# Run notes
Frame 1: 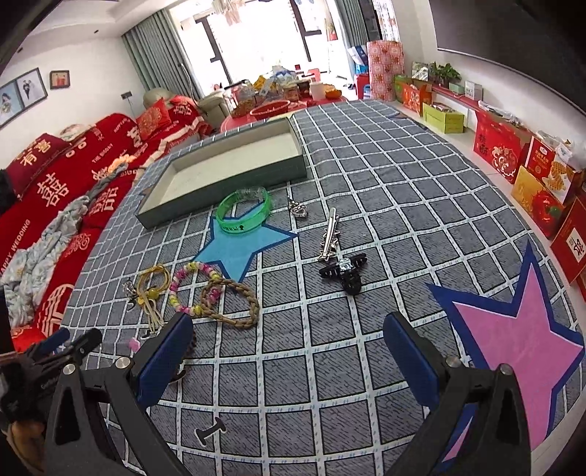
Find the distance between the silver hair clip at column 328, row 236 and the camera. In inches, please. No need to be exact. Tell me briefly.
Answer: Close to 9 inches.
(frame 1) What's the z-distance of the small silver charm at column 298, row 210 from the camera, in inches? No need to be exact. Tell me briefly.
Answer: Maybe 10 inches.
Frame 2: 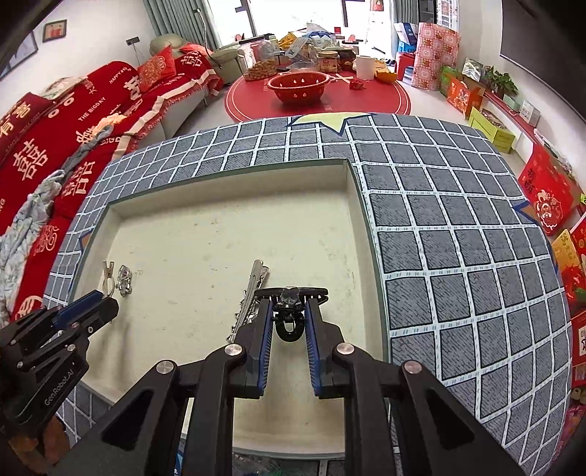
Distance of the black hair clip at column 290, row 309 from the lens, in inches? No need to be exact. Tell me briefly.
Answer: That's 4 inches.
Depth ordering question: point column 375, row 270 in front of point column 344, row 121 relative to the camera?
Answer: yes
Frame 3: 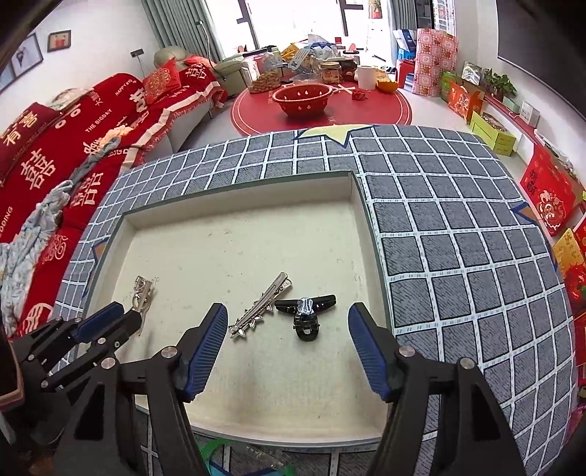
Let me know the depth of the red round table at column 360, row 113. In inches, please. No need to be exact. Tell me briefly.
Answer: Depth: 22 inches.
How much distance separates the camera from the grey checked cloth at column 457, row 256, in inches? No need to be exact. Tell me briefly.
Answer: The depth is 6 inches.
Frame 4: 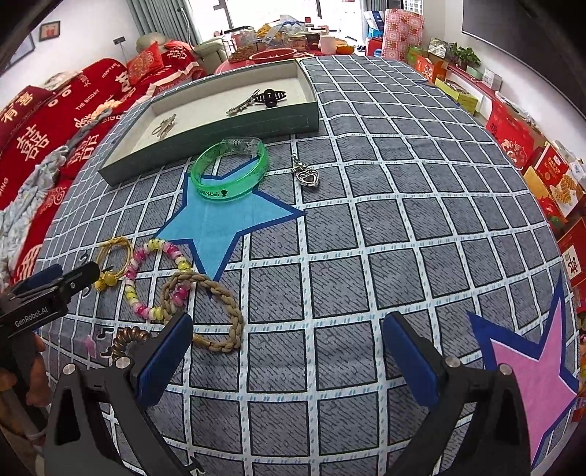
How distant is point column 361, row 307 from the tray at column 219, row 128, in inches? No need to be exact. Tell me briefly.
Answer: It comes to 8 inches.
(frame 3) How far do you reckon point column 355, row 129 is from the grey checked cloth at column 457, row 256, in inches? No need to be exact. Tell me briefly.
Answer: The distance is about 9 inches.
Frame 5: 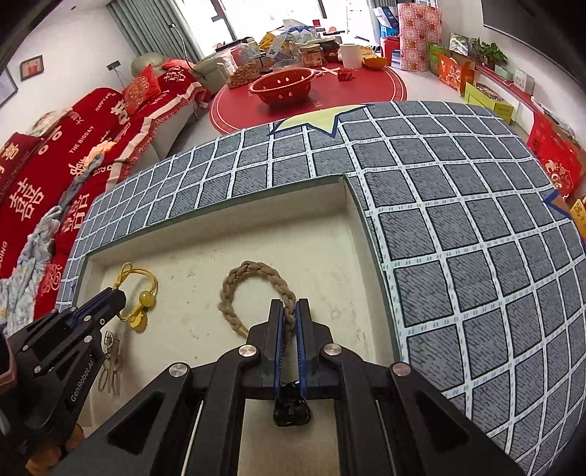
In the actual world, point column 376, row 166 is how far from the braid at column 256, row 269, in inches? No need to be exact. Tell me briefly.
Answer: Roughly 5 inches.
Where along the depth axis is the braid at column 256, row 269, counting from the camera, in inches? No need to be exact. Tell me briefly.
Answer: 6 inches.
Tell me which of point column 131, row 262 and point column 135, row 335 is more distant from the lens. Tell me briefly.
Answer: My answer is point column 131, row 262.
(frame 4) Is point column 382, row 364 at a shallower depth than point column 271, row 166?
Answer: yes
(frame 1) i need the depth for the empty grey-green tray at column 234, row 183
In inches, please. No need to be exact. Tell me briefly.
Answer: I'd estimate 12 inches.
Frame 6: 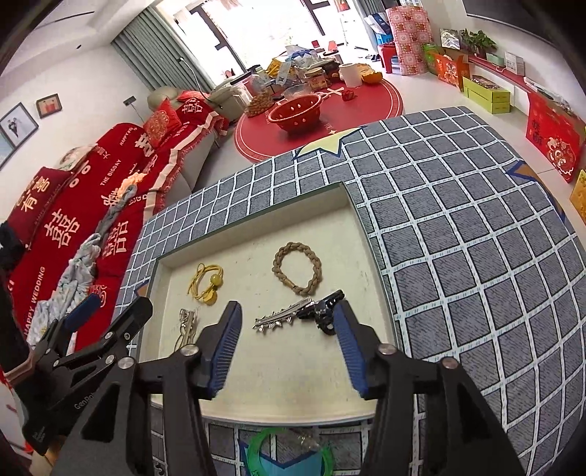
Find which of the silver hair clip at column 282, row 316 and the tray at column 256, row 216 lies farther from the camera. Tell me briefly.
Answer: The tray sits farther back.
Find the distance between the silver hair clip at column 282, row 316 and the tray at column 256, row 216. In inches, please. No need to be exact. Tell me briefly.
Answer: Straight line: 5 inches.
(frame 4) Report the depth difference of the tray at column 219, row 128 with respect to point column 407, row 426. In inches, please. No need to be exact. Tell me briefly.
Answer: It's 4 inches deeper.
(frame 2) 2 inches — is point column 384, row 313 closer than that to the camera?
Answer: no
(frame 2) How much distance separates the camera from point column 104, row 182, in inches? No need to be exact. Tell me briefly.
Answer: I'd estimate 13 inches.
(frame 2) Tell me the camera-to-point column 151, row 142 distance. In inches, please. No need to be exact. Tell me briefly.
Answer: 40 inches or so.
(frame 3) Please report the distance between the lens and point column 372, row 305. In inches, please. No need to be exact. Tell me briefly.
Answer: About 6 inches from the camera.
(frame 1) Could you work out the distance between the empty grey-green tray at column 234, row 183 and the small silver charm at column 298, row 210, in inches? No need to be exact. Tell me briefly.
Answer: Roughly 4 inches in a straight line.
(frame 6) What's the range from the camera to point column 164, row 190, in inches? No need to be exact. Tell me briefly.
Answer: Looks like 44 inches.
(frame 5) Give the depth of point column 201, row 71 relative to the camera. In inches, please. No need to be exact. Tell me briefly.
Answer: I'd estimate 60 inches.
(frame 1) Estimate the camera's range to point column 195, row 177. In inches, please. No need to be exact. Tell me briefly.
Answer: The depth is 16 inches.
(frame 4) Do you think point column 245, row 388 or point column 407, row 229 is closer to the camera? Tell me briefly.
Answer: point column 245, row 388
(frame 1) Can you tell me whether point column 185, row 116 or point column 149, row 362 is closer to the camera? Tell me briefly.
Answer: Point column 149, row 362 is the nearer one.
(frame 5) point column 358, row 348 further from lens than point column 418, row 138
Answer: no
